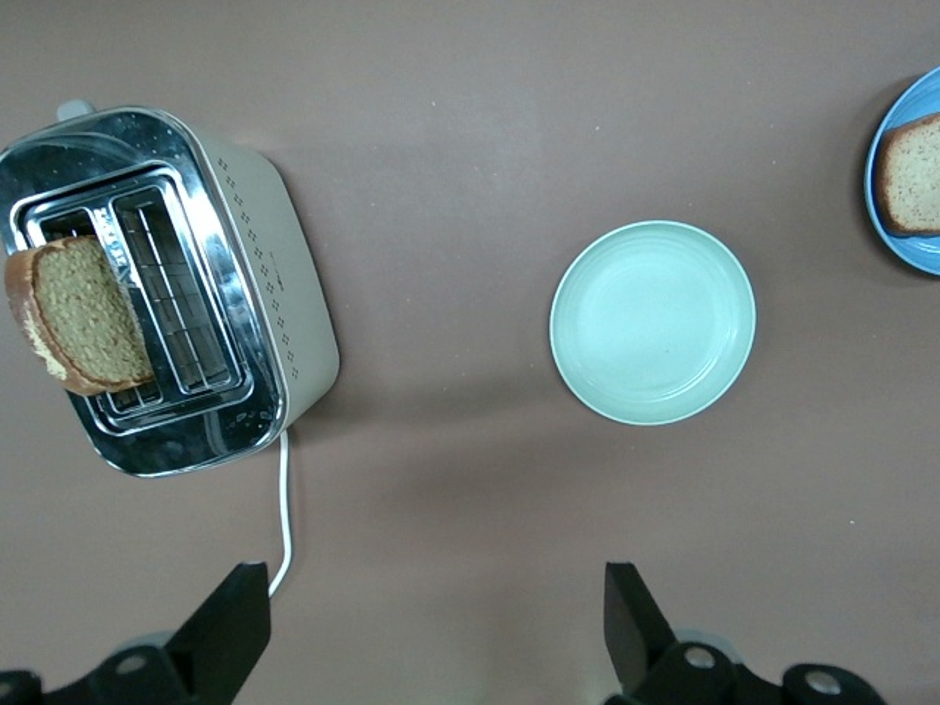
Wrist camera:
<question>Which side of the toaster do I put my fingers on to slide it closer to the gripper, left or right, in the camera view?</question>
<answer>left</answer>
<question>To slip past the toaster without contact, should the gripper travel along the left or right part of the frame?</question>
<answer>right</answer>
